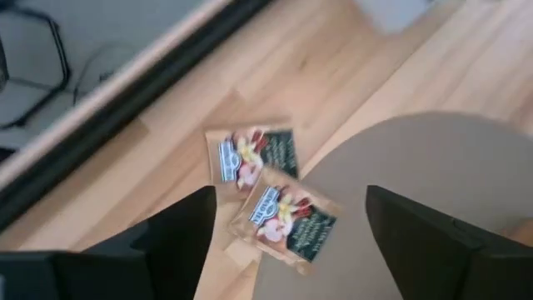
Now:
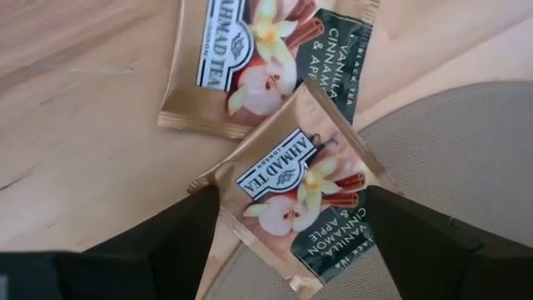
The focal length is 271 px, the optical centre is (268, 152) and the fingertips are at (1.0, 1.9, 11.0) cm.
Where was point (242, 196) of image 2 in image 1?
[253, 225]
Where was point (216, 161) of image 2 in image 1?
[237, 212]
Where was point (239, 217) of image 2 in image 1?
[255, 237]
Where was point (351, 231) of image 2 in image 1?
[314, 227]
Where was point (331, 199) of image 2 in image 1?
[296, 214]
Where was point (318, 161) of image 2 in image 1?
[282, 197]
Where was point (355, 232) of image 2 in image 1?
[316, 228]
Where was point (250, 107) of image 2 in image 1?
[246, 183]
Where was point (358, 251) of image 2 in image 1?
[323, 238]
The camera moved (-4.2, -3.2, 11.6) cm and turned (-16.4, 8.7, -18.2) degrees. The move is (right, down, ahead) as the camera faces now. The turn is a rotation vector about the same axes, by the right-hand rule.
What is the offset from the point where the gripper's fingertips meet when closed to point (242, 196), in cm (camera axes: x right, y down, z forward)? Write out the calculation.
Same point in image 1: (253, 225)
Lens distortion: small
Corrected for the turn = (253, 225) rotated by (16.4, -8.7, 18.2) degrees = (203, 133)
Shift in y = 133 - 196 = -63 px
Pixels from centre = 133 - 152 = -19 px
Depth = (focal length * move down - pixels from centre * move ahead) / shift = (271 * (-3.2) - (-19) * 11.6) / (-63) = (-867.2 - (-220.4)) / (-63) = -646.8 / (-63) = 10.3 cm
Right of the camera = (x - centre x) * depth / focal length = (242 - 268) * 10.3 / 271 = -1.0 cm
Down from the camera = (y - centre y) * depth / focal length = (196 - 152) * 10.3 / 271 = 1.7 cm
From the fingertips = (right, down, depth) - fingertips = (-1.0, 1.7, 10.3) - (1.0, 1.9, 11.0) = (-2.0, -0.2, -0.7) cm
If I closed now, would that point be between the fingertips? maybe
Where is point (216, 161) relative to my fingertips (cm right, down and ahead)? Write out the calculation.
Same point in image 1: (237, 212)
Lens distortion: small
Corrected for the turn = (237, 212) rotated by (16.4, -8.7, 18.2) degrees = (190, 116)
Shift in y = 116 - 161 = -45 px
Pixels from centre = 116 - 152 = -36 px
Depth = (focal length * move down - pixels from centre * move ahead) / shift = (271 * (-3.2) - (-36) * 11.6) / (-45) = (-867.2 - (-417.6)) / (-45) = -449.6 / (-45) = 10.0 cm
Right of the camera = (x - centre x) * depth / focal length = (216 - 268) * 10.0 / 271 = -1.9 cm
Down from the camera = (y - centre y) * depth / focal length = (161 - 152) * 10.0 / 271 = 0.3 cm
From the fingertips = (right, down, depth) - fingertips = (-1.9, 0.3, 10.0) - (1.0, 1.9, 11.0) = (-2.9, -1.6, -1.0) cm
If I closed now, would that point be between the fingertips? no
